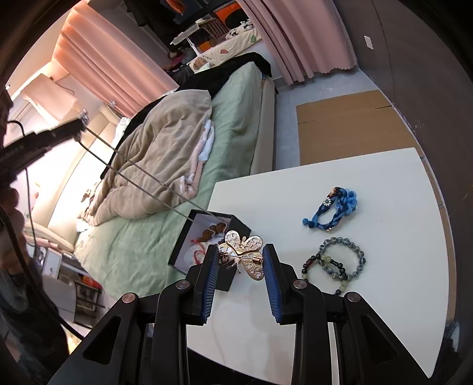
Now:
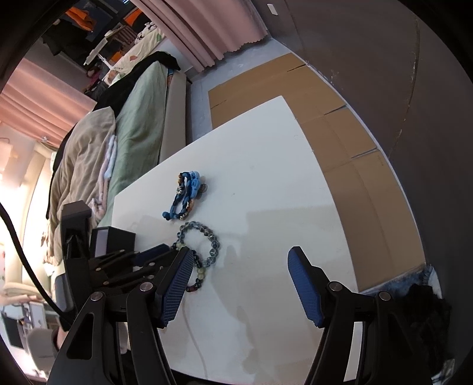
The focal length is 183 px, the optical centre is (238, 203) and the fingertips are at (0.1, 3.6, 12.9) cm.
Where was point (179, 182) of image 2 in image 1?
[330, 195]
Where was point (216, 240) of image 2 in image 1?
[364, 258]
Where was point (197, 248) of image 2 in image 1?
[343, 262]
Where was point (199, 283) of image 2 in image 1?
[338, 295]
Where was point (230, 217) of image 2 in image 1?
[377, 240]
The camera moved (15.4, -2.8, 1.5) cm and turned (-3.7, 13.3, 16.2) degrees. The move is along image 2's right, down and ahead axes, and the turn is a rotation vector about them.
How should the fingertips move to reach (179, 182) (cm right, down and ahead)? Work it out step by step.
Match in image 1: (330, 195)
Lens distortion: too large to triangulate
Estimated depth ≈ 25.5 cm
Right of the camera ≈ -8.7 cm
Down from the camera ≈ -3.1 cm
From the fingertips = (right, down, depth) − fingertips = (-8.7, -3.1, 25.5) − (0.1, 3.6, 12.9) = (-8.8, -6.7, 12.6) cm
Between the fingers? no
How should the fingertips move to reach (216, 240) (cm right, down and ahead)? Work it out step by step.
Match in image 1: (364, 258)
Lens distortion: too large to triangulate
Estimated depth ≈ 21.5 cm
Right of the camera = (x − centre x) × depth / focal length = (216 − 238) × 21.5 / 183 = -2.6 cm
Down from the camera = (y − centre y) × depth / focal length = (240 − 203) × 21.5 / 183 = 4.3 cm
From the fingertips = (right, down, depth) − fingertips = (-2.6, 4.3, 21.5) − (0.1, 3.6, 12.9) = (-2.7, 0.7, 8.6) cm
Between the fingers? no
